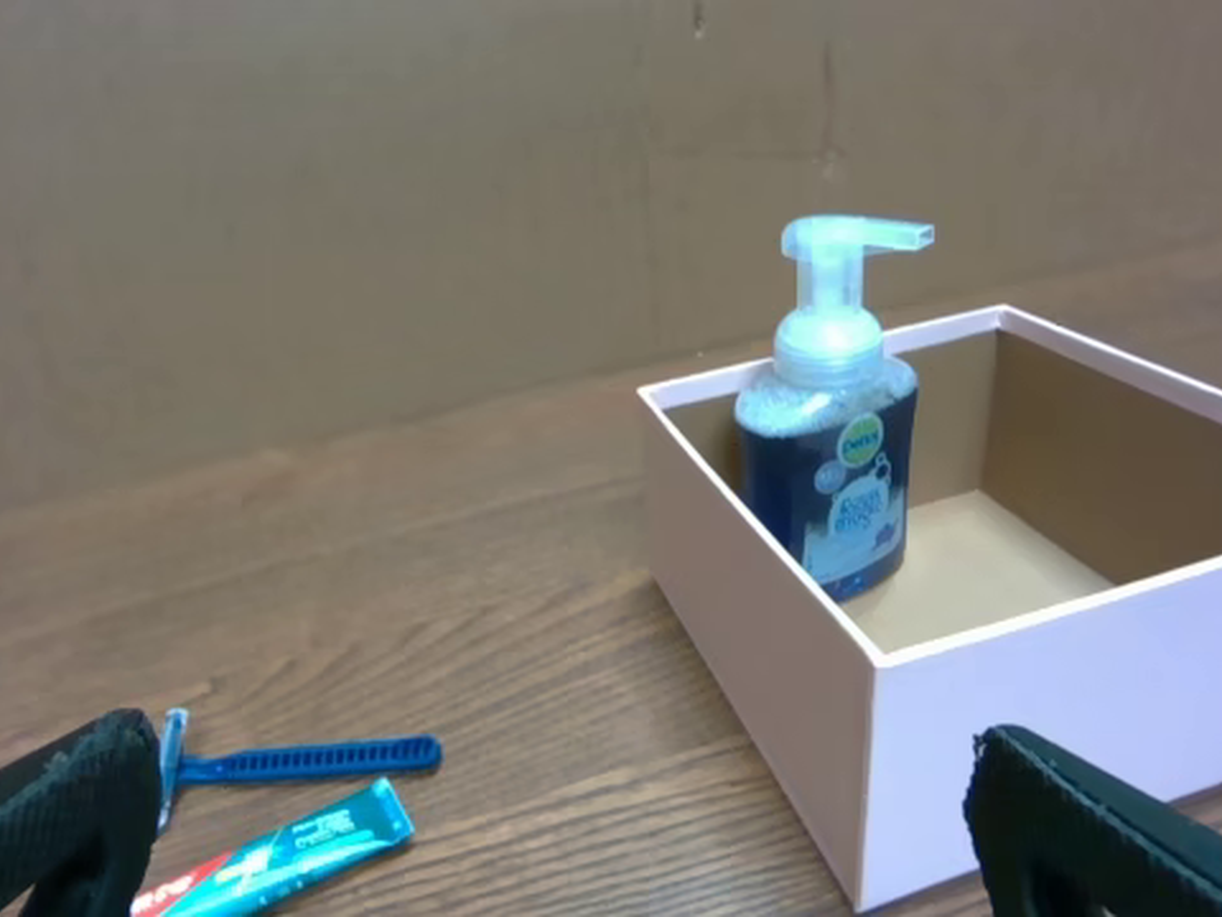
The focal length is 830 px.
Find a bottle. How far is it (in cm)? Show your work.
Pixel: (826, 406)
Edge pixels: (739, 398), (912, 414)
Size in the image = sqrt((912 - 739)^2 + (414 - 398)^2) = 174 px
Real size ≈ 6.7 cm
Distance from the camera = focal length * real size / size in the image = 830 * 6.7 / 174 = 32.0 cm
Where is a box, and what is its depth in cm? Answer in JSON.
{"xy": [1131, 602], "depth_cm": 20.9}
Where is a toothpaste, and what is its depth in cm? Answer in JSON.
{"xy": [355, 829], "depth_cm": 28.9}
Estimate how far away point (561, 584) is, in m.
0.415
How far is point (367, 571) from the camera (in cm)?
44.8
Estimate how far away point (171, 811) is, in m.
0.319
